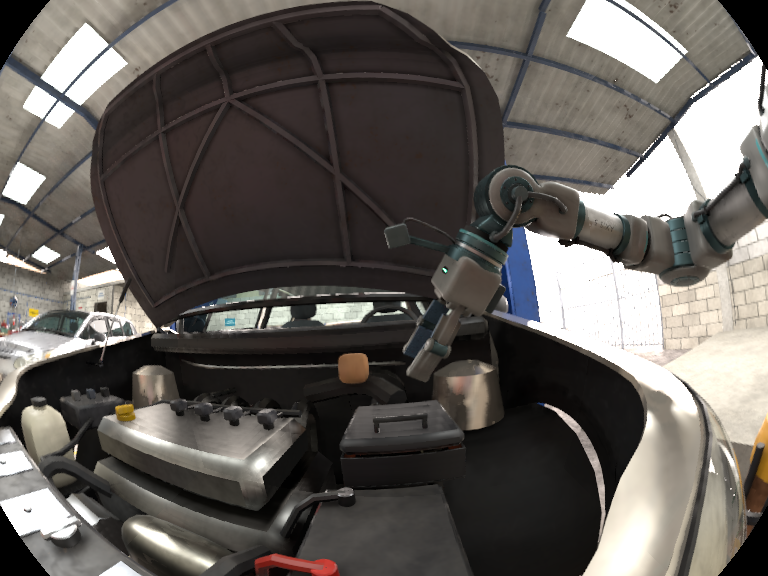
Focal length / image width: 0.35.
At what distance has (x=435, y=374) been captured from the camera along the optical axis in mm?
703

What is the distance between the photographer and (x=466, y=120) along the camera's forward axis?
0.516 m

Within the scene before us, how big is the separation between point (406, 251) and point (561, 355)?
0.523 meters

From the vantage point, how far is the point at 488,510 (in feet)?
1.201

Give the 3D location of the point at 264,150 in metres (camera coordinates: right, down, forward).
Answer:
(-0.307, -0.353, 0.573)

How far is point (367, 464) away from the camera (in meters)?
0.355

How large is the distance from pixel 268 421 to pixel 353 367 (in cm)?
28.3

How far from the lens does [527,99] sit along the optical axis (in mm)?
2378

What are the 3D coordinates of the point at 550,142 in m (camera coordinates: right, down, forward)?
(2.509, -2.193, 3.039)

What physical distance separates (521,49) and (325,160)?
297.9 centimetres

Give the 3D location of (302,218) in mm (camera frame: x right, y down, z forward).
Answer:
(-226, -192, 696)

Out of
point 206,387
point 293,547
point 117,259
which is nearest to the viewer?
point 293,547

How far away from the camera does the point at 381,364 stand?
872mm

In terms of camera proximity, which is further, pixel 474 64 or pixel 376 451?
pixel 474 64

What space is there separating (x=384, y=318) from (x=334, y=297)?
4.176ft

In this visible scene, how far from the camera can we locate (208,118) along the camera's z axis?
1.617ft

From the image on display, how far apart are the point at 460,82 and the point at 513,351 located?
87.7 cm

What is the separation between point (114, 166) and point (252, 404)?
3.312ft

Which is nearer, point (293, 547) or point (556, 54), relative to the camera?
point (293, 547)

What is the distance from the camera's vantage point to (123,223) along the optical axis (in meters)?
0.591

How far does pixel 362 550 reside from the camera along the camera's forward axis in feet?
0.571

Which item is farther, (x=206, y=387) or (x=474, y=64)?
(x=206, y=387)

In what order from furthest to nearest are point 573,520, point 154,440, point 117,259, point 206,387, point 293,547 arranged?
point 206,387 > point 117,259 > point 573,520 > point 154,440 > point 293,547
